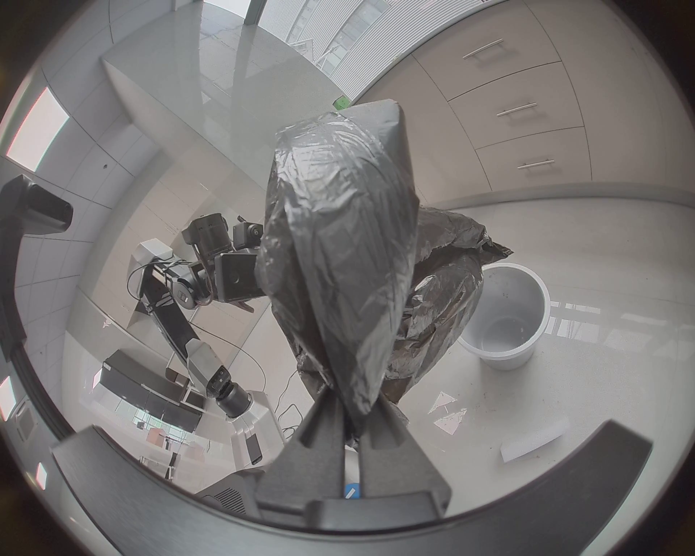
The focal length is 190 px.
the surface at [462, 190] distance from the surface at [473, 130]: 0.32 m
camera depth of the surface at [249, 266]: 0.18 m
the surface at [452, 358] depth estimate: 0.56 m
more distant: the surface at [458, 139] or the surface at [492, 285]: the surface at [458, 139]
